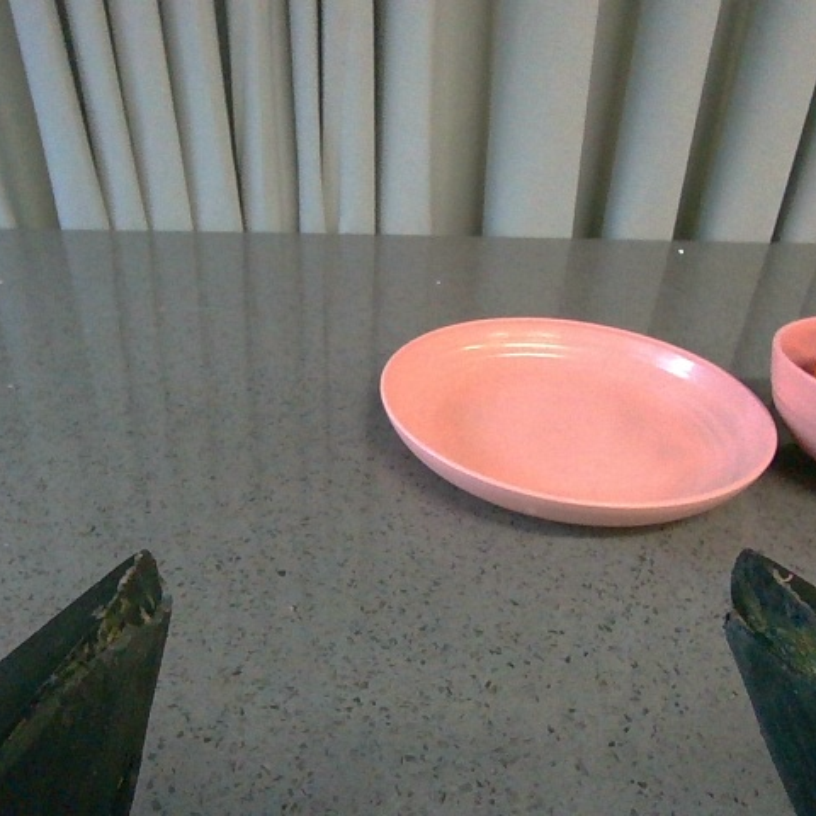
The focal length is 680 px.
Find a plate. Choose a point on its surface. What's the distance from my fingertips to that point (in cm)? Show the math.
Where the fingertips would meet: at (432, 561), depth ≈ 10.2 cm
Plate: at (565, 420), depth ≈ 36.7 cm
Ahead = object depth - fingertip depth = 36.7 - 10.2 = 26.5 cm
Right of the fingertips ≈ 9.5 cm
Down from the fingertips ≈ -2.0 cm
Straight-line distance = √(ahead² + right² + down²) = √(26.5² + 9.5² + (-2.0)²) = 28.2 cm
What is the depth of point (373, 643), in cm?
23.6
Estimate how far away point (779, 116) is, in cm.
64.9
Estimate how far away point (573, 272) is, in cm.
62.5
